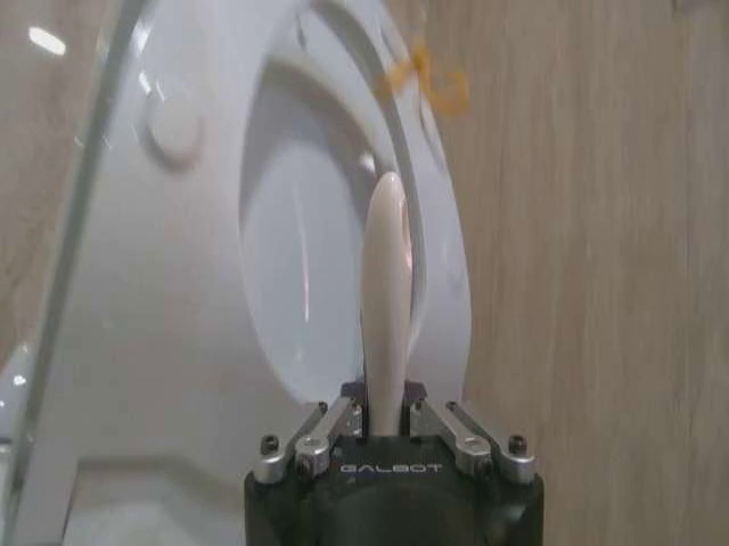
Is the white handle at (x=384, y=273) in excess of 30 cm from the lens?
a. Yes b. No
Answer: b.
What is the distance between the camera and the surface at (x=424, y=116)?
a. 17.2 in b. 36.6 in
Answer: a.
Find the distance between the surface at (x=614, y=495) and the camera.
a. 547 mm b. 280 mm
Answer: a.
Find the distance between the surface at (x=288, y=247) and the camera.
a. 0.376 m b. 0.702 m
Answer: a.
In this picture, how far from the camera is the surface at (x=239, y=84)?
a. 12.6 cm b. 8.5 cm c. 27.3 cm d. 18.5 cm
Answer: c.
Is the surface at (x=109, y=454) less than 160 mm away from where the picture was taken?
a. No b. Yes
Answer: a.
